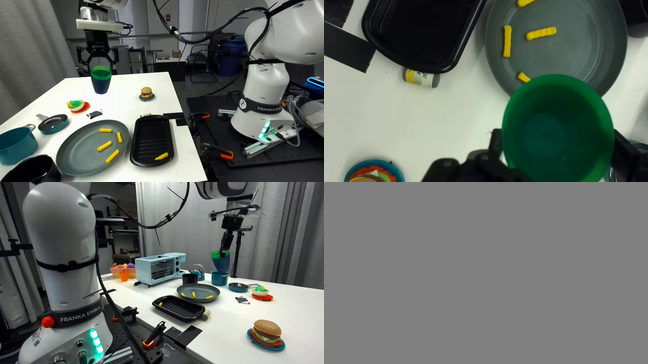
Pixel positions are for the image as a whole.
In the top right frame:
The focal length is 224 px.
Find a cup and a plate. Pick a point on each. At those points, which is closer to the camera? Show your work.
Cup: at (558, 134), depth ≈ 18.5 cm
Plate: at (573, 51), depth ≈ 41.6 cm
Depths: 18.5 < 41.6
Closer: cup
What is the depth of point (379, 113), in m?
0.382
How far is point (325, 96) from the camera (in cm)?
36.6
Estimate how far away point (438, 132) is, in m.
0.402
